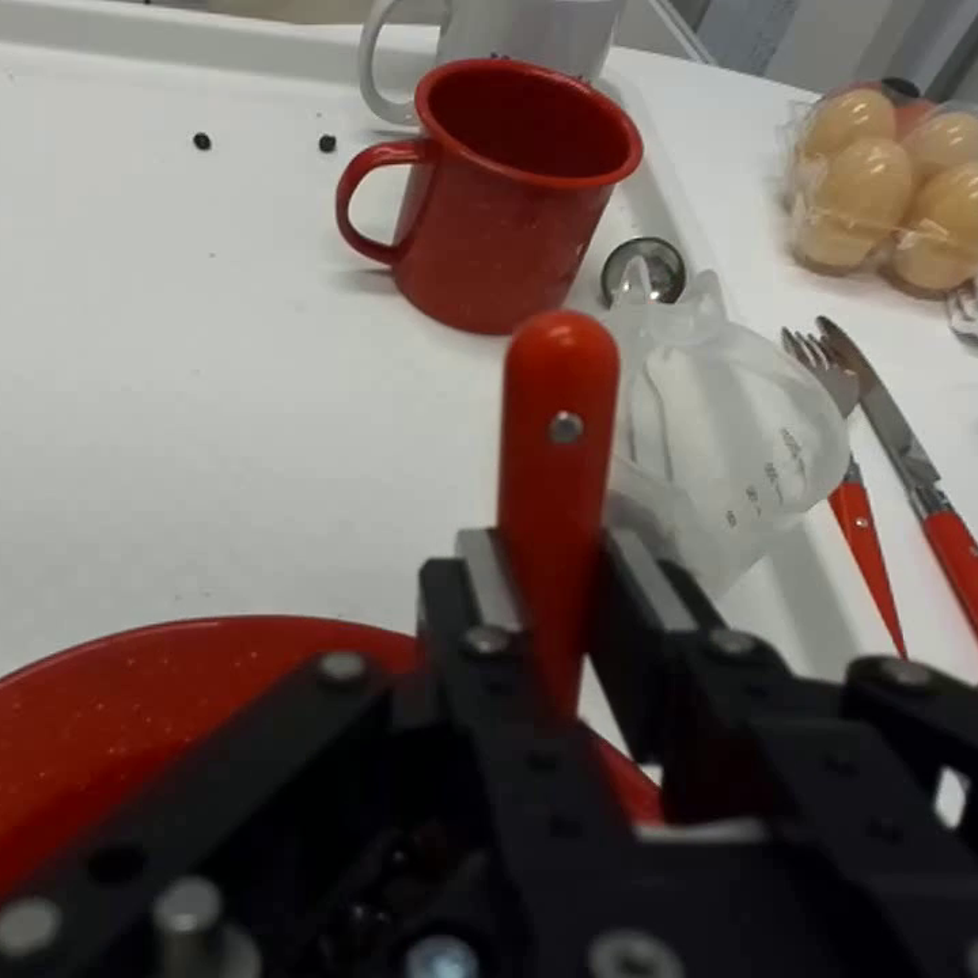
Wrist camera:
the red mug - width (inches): 3.2
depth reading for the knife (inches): 14.4
